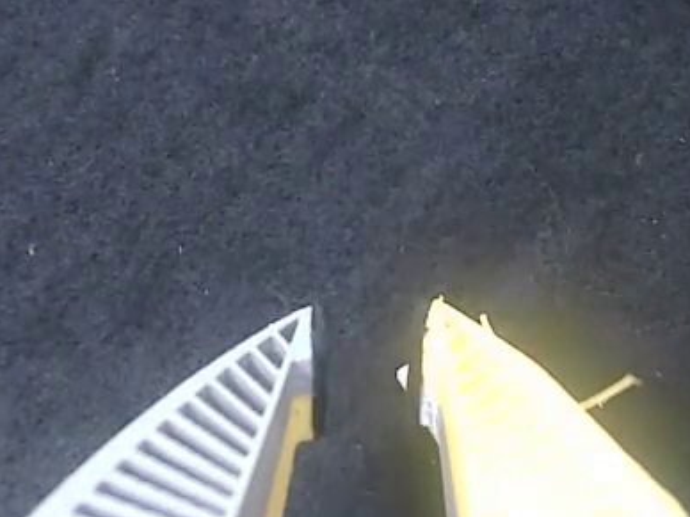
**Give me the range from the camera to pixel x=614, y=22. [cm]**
19.2

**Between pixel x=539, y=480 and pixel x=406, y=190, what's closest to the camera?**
pixel x=539, y=480

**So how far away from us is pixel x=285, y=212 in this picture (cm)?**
18.0

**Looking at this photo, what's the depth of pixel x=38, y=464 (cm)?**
16.7

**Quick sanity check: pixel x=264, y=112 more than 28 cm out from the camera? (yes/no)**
no

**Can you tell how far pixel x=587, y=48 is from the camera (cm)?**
19.0

